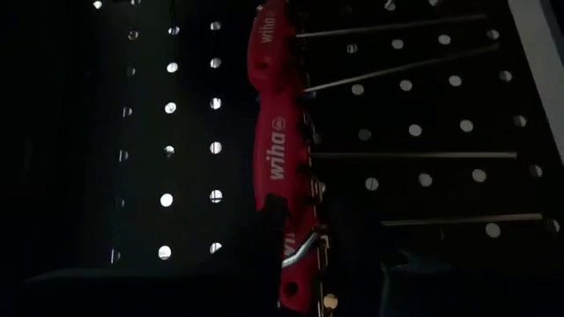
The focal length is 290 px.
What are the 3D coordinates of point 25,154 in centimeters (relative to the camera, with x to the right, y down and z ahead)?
(-17.4, -0.4, 19.0)

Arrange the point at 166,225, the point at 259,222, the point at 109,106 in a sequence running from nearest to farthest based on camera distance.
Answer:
the point at 259,222 < the point at 166,225 < the point at 109,106

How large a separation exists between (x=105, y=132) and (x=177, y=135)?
5.3cm

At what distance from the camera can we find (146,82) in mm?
205

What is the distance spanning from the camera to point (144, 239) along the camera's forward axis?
17.5 cm

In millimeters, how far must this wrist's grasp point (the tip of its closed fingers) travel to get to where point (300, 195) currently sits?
29

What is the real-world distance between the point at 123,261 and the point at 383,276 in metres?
0.164

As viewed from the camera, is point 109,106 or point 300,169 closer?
point 300,169

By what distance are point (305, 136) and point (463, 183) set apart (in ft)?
0.326

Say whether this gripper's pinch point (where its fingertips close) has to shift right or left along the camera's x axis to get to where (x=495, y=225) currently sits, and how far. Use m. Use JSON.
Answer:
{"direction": "right", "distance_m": 0.109}

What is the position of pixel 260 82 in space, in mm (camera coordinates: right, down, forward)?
(-13, -42, 151)

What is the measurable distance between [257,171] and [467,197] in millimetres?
123

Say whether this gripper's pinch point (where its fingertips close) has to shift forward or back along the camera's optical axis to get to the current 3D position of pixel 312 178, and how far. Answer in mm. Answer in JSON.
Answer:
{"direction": "forward", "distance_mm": 39}

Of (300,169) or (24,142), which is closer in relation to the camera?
(300,169)

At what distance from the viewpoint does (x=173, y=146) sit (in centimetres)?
19.0

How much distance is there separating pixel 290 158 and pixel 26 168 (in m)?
0.181

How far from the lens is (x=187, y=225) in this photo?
175mm

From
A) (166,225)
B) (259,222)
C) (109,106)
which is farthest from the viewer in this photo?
(109,106)

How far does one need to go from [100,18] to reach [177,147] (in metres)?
0.133

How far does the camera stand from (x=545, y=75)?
17.9cm

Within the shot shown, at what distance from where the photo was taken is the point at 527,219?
159 mm

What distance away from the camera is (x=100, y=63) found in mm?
212

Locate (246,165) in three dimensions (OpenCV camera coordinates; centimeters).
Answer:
(-2.4, 0.3, 18.2)

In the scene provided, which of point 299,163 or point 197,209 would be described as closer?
point 299,163

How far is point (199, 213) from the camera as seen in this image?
0.578ft

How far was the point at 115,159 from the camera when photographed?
0.191 m

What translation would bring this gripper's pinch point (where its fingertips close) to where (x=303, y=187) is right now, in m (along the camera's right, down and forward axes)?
(-0.001, -0.006, 0.030)
